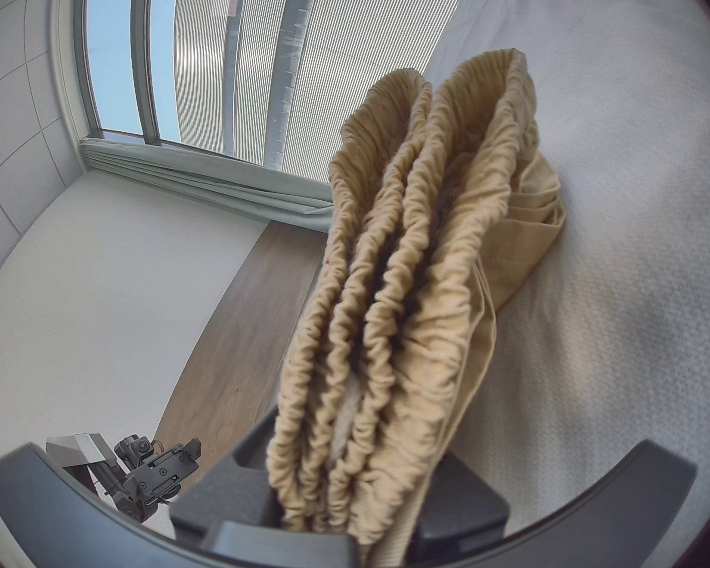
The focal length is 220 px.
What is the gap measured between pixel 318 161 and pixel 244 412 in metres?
1.22

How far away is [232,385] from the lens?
0.79 metres

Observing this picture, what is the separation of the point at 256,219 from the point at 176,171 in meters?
0.64

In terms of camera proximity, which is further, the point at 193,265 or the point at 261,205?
the point at 261,205

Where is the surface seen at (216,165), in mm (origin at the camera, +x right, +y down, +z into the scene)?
(-778, -667, 1022)

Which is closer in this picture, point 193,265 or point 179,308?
point 179,308

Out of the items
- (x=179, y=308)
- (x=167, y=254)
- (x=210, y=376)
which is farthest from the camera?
(x=167, y=254)

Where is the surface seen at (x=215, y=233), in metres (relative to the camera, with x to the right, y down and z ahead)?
(-0.844, -0.302, 1.179)

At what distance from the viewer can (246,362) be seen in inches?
33.86

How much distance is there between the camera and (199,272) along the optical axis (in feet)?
3.35

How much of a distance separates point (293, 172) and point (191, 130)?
2.513ft

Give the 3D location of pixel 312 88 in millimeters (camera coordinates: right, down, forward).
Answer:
(-178, -883, 781)

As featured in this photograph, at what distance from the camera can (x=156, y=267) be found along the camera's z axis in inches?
37.27

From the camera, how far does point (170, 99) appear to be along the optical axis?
2.712ft

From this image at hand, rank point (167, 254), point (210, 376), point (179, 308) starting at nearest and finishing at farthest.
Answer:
point (210, 376)
point (179, 308)
point (167, 254)

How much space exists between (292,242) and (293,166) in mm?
434

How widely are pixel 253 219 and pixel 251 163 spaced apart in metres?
0.36

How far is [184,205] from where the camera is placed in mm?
1218

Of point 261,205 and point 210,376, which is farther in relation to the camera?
point 261,205

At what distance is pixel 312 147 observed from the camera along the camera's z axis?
3.309 feet

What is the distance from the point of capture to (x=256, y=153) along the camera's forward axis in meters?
1.07

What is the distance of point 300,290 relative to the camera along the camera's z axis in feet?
3.67

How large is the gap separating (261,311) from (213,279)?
33.3 centimetres
